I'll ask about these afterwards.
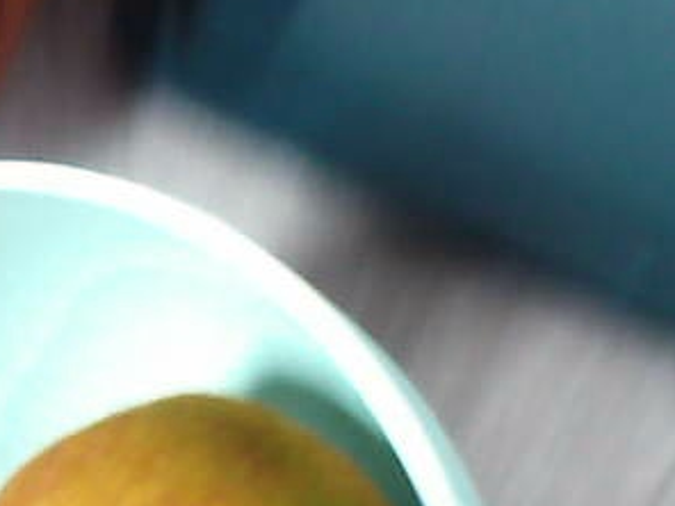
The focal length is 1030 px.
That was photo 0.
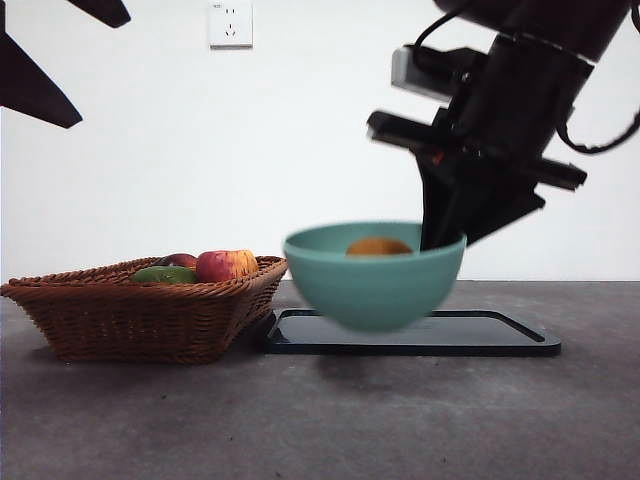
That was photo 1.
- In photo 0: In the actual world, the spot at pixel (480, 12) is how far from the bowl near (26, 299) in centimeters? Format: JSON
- {"estimate_cm": 11.9}
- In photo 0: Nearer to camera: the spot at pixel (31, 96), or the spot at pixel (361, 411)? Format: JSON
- {"estimate": "spot at pixel (361, 411)"}
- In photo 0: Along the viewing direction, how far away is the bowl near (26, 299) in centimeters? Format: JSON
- {"estimate_cm": 13.8}
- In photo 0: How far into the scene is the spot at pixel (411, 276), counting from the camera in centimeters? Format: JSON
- {"estimate_cm": 21.1}
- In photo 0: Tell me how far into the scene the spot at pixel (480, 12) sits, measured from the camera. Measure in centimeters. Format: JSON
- {"estimate_cm": 21.7}
